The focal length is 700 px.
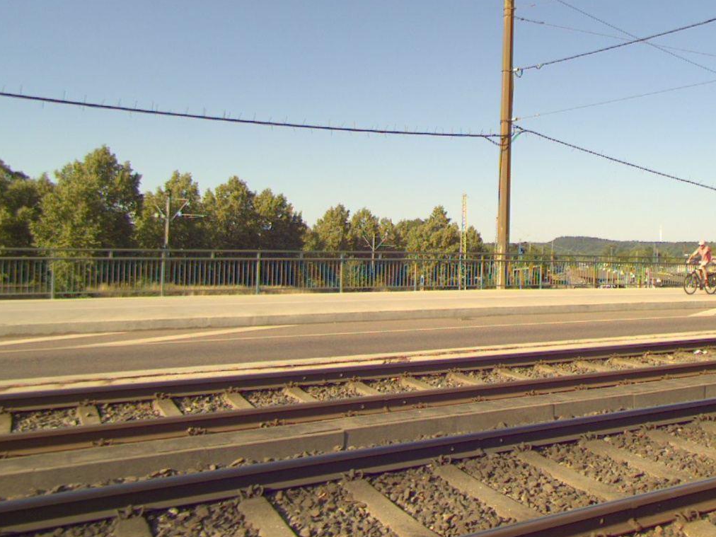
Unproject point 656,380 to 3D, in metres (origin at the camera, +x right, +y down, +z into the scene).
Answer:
(3.09, 1.12, 6.96)

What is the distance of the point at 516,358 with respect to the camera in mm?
8922

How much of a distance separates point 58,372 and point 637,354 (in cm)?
785

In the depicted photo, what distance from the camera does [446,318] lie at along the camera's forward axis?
53.0 feet

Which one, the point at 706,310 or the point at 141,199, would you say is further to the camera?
the point at 141,199

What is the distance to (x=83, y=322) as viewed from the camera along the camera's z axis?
1433 centimetres

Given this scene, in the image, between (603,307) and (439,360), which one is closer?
(439,360)

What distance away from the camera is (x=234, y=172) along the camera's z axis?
7830 centimetres

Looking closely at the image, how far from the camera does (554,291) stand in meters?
21.4

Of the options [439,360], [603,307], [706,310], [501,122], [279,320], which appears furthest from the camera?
[501,122]

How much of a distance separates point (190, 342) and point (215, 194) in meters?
66.2

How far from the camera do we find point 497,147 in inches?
970

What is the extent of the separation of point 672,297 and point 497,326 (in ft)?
32.6

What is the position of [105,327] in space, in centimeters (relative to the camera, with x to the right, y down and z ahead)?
(-496, 112, 1451)

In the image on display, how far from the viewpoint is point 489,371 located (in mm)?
8297

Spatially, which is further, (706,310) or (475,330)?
(706,310)

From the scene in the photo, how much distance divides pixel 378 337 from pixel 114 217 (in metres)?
52.4

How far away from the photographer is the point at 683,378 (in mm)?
6969

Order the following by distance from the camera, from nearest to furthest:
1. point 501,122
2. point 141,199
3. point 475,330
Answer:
point 475,330, point 501,122, point 141,199

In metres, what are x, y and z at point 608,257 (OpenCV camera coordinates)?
(9.68, -0.38, 26.10)

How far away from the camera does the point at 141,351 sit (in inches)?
444

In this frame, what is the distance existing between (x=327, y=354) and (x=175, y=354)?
2.28 meters

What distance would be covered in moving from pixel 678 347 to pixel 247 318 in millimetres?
9146
